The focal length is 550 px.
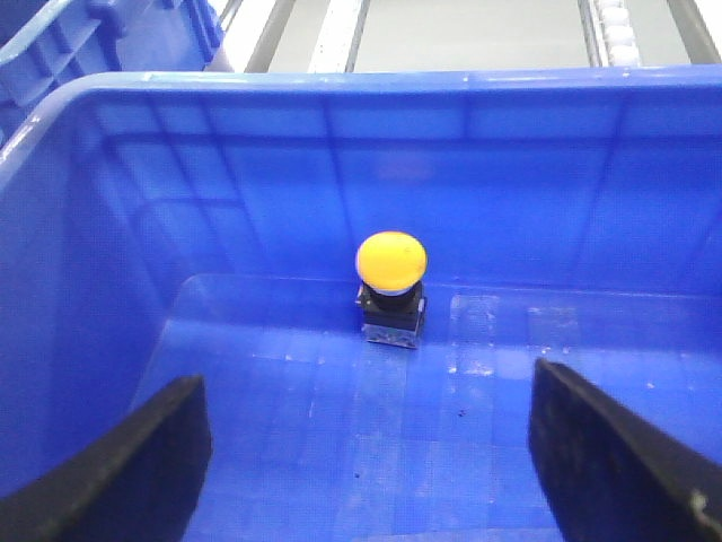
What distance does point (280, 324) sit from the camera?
1.232ft

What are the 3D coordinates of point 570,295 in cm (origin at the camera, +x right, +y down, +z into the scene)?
(13.8, 2.4, 36.3)

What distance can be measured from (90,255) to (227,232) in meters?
0.084

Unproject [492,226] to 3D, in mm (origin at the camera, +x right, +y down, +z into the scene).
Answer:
(79, -19, 326)

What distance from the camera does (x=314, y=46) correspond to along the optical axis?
63.6cm

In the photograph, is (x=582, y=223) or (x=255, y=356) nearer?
(x=582, y=223)

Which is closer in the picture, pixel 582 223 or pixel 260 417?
pixel 582 223

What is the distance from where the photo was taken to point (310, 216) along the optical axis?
13.39 inches

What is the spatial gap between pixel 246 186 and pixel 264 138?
0.041m

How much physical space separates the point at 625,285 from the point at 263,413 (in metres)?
0.239

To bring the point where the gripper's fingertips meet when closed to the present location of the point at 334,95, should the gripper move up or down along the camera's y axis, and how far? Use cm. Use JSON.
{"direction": "up", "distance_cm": 11.0}

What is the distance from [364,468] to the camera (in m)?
0.314

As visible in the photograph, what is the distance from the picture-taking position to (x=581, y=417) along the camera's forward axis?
9.2cm

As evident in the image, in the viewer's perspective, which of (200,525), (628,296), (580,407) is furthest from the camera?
(628,296)

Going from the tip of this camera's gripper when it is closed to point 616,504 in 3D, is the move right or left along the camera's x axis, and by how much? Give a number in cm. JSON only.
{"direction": "right", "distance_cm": 3.5}

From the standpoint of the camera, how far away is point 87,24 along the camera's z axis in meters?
0.387

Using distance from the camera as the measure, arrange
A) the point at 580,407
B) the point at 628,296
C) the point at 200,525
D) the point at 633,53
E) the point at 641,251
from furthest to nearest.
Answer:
the point at 633,53 → the point at 628,296 → the point at 641,251 → the point at 200,525 → the point at 580,407

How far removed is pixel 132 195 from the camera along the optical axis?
0.336 meters

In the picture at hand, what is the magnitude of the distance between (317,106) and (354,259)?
0.121m

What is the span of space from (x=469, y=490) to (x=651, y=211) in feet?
0.587

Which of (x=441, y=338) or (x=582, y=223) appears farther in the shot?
(x=441, y=338)

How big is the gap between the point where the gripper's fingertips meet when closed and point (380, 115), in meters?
0.187

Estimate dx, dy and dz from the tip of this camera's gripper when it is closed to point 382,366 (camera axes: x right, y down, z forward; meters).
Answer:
(0.013, 0.036, 0.233)

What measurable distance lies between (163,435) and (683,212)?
29.7 centimetres

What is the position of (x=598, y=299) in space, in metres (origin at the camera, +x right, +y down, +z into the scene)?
(0.155, 0.027, 0.359)

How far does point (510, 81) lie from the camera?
25.5 centimetres

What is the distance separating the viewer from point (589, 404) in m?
0.093
